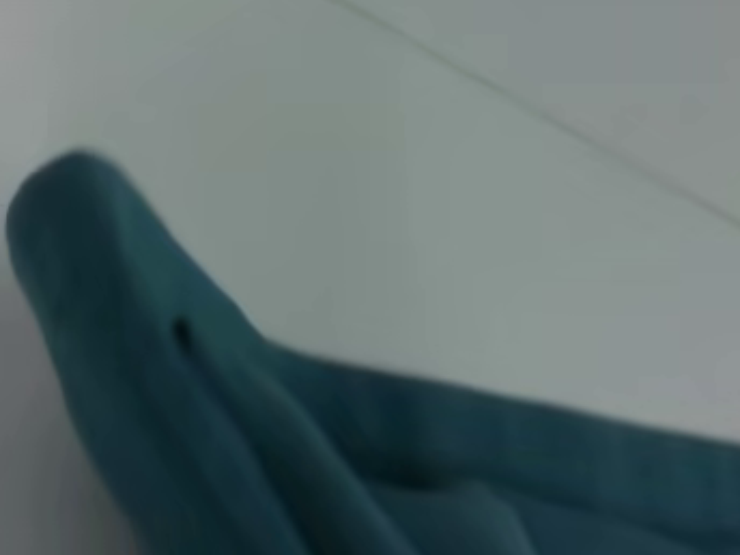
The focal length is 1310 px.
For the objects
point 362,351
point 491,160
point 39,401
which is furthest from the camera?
point 491,160

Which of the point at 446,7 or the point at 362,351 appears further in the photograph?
the point at 446,7

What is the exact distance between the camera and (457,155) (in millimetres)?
423

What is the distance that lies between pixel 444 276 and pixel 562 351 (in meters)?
0.051

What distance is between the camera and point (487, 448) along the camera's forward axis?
0.376 m

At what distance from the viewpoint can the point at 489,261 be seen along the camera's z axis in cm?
41.3

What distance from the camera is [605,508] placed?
40.1 centimetres

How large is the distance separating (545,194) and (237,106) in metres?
0.129

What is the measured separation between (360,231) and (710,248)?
0.600ft

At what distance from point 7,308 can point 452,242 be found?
0.520 feet

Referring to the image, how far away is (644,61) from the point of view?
0.529 metres

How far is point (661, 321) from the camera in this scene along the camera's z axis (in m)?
0.465

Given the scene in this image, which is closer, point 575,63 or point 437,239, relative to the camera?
point 437,239

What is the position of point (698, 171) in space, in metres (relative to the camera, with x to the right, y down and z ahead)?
(0.126, -0.042, 0.523)

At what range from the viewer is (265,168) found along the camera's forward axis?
1.184 ft

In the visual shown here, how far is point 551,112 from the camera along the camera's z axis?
47.0 centimetres

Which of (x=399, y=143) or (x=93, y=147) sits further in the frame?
(x=399, y=143)

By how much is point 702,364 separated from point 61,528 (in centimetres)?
26.6

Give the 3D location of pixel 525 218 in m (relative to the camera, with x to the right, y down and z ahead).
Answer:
(0.051, -0.020, 0.435)

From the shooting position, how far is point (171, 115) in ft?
1.128

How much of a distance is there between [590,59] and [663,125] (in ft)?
0.137

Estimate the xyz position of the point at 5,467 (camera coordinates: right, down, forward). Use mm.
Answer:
(-76, 40, 273)

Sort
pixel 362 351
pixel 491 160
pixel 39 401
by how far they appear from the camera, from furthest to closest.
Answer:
1. pixel 491 160
2. pixel 362 351
3. pixel 39 401
